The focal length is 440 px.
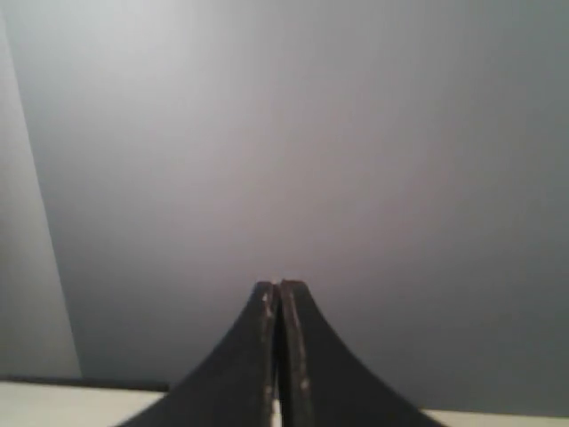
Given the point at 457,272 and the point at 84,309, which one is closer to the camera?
the point at 457,272

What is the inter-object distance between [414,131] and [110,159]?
618 mm

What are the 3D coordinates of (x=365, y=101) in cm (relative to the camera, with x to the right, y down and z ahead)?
(15.6, -17.6, 82.8)

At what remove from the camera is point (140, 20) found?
81.9 cm

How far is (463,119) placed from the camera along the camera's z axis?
80.6 cm

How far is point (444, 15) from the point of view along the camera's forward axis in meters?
0.77

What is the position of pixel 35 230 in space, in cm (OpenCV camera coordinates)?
(-54.9, 7.9, 97.9)

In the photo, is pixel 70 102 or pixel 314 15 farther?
pixel 70 102

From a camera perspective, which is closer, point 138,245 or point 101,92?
point 101,92

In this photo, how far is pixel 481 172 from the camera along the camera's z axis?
0.82m

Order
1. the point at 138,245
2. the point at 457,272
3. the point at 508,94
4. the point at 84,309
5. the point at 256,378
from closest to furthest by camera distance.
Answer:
the point at 256,378 → the point at 508,94 → the point at 457,272 → the point at 138,245 → the point at 84,309

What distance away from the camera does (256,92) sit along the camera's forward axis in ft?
2.78

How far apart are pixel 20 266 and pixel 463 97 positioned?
3.301 ft

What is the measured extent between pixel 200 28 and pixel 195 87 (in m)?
0.11

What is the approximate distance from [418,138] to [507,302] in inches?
14.57

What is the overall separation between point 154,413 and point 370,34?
2.685 ft

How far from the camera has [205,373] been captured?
74 millimetres

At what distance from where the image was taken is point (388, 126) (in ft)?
2.73

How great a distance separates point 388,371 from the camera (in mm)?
951

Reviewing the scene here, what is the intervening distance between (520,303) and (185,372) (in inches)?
28.99

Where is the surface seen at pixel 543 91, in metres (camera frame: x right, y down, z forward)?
(0.455, -0.182, 0.773)

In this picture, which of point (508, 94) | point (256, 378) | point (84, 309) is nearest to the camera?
point (256, 378)

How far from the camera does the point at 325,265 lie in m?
0.92
